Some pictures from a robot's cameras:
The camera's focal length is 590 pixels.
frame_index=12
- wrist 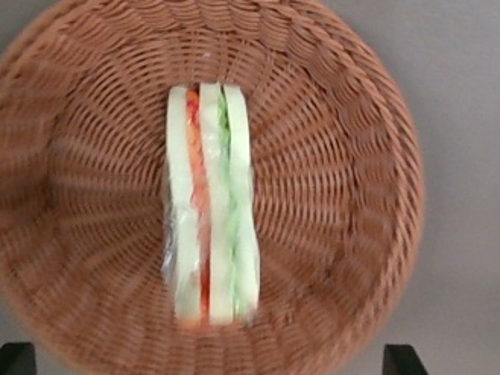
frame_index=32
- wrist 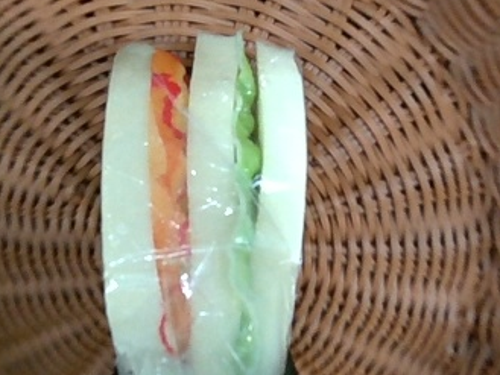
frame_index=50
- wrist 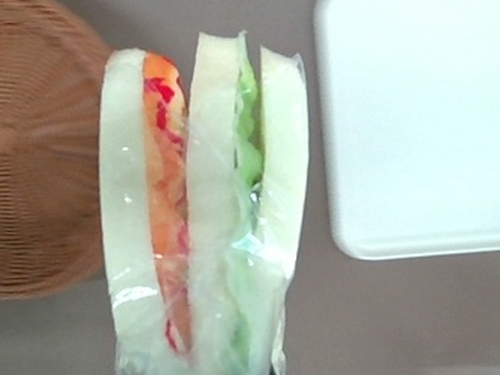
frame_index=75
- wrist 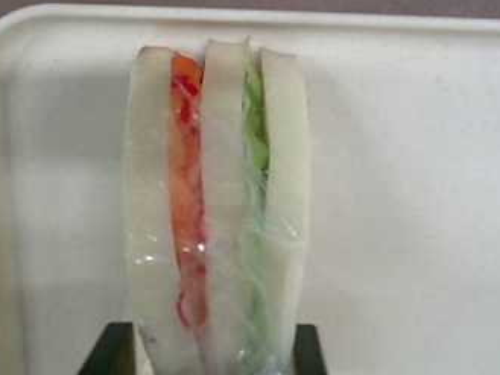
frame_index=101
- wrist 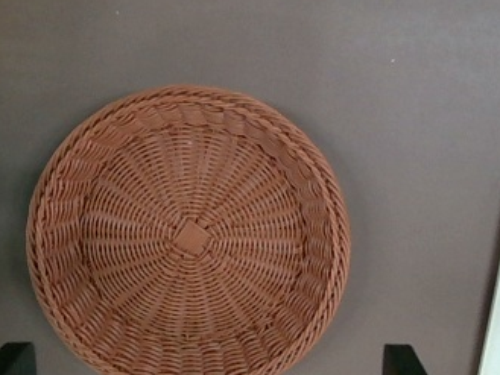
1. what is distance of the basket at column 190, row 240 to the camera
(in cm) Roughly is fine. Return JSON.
{"estimate_cm": 58}
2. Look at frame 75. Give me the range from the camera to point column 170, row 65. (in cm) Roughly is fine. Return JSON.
{"estimate_cm": 16}
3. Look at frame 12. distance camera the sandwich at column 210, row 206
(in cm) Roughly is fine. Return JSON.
{"estimate_cm": 33}
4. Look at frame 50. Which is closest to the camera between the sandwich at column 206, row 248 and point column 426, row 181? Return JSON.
{"estimate": "sandwich at column 206, row 248"}
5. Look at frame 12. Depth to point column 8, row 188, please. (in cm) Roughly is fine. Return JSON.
{"estimate_cm": 40}
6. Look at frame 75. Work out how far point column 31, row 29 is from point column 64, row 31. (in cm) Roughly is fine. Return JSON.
{"estimate_cm": 1}
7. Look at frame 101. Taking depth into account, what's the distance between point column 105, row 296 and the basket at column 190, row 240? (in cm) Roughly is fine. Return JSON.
{"estimate_cm": 10}
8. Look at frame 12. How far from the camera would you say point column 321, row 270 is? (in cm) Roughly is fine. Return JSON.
{"estimate_cm": 42}
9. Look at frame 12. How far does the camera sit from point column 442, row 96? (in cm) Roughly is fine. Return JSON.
{"estimate_cm": 40}
